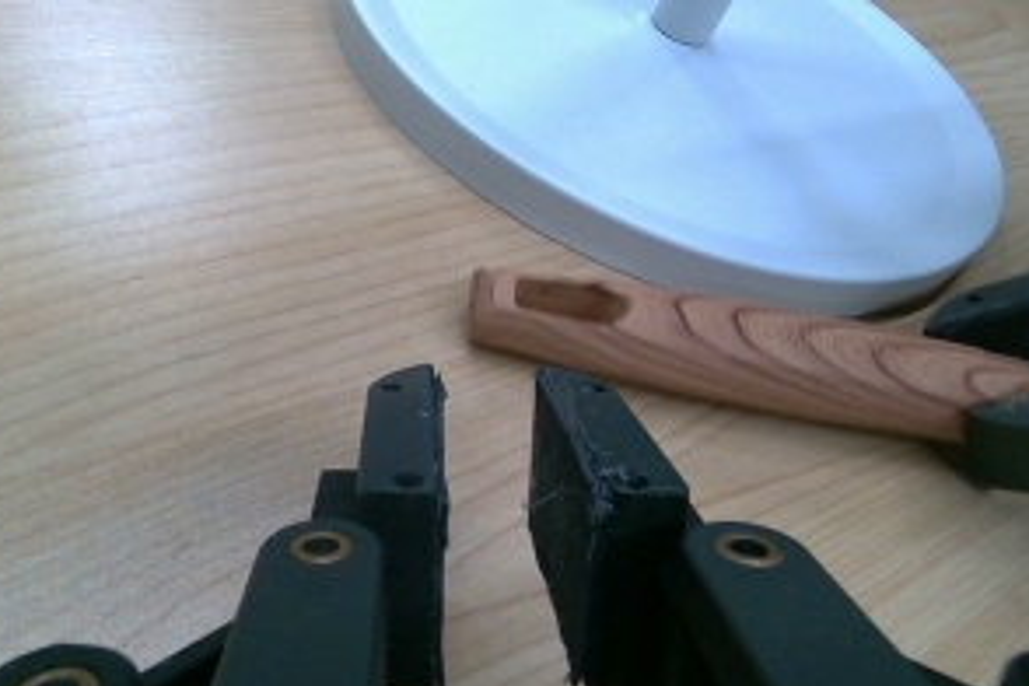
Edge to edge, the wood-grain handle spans twenty millimetres.
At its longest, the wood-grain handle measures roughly one hundred eight millimetres.
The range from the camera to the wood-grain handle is one hundred forty-five millimetres.
